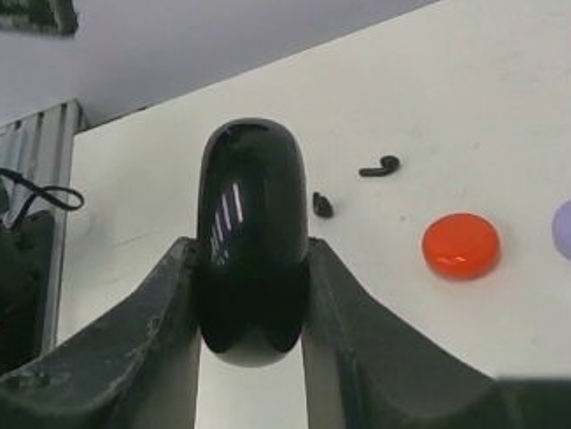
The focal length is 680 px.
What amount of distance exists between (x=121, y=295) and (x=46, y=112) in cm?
35.8

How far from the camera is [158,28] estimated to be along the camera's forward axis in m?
0.763

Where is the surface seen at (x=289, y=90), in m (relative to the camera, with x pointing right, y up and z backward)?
(0.004, 0.124, -0.671)

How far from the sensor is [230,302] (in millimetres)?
124

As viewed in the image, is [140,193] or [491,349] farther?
[140,193]

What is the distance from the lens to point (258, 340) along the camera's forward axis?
12.9 centimetres

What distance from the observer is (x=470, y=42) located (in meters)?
0.642

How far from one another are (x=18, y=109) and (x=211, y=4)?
26.2 centimetres

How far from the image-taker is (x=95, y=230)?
0.594 meters

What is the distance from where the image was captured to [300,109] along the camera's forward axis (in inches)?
25.26

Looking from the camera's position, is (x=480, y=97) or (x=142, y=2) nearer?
(x=480, y=97)

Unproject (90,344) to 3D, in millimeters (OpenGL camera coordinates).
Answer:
(-25, -17, -88)

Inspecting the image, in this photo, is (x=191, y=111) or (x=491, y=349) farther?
(x=191, y=111)

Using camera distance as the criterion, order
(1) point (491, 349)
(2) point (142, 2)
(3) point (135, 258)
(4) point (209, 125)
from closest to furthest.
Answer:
(1) point (491, 349)
(3) point (135, 258)
(4) point (209, 125)
(2) point (142, 2)

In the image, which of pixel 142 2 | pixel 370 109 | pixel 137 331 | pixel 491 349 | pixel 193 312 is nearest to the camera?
pixel 137 331

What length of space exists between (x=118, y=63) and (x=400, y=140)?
0.380 m

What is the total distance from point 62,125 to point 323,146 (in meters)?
0.332

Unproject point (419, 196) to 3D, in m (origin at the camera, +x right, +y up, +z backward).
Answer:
(0.099, 0.014, -0.511)

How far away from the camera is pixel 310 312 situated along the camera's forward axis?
0.402 feet

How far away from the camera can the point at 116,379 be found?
7.5cm

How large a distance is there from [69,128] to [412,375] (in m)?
0.723

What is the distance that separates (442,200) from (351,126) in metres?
0.130

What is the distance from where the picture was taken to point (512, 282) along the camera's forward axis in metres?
0.432
